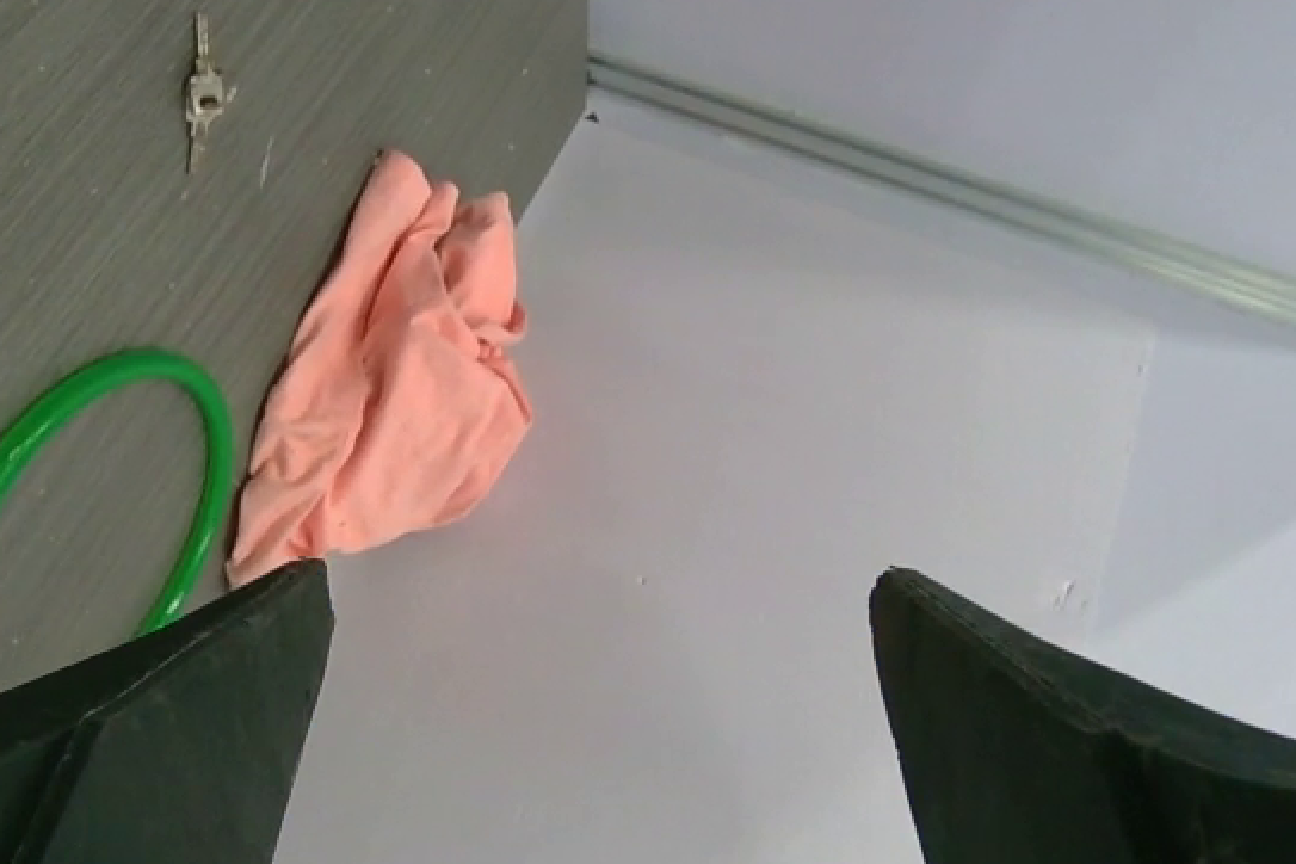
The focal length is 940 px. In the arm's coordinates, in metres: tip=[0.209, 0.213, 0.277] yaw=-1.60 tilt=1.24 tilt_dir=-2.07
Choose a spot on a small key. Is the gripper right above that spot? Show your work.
Small key: at (206, 84)
Going straight down, the gripper lands: left of the image
Offset right in the image ≈ 0.165 m
Offset up in the image ≈ -0.196 m
Image right, in the arm's axes = (cos(yaw), sin(yaw)) = (cos(-1.60), sin(-1.60)) = (-0.029, -1.000)
Image up, in the arm's axes = (-sin(yaw), cos(yaw)) = (1.000, -0.029)
Move = offset right × image right + offset up × image up = 0.165 × (-0.029, -1.000) + (-0.196) × (1.000, -0.029) = (-0.201, -0.159) m
Goal = tip + move = (0.209, 0.213) + (-0.201, -0.159) = (0.008, 0.054) m
Length of the move = √((-0.201)² + (-0.159)²) = 0.256 m
Lined up (within 0.02 m)? 0.256 ≥ 0.02, so no
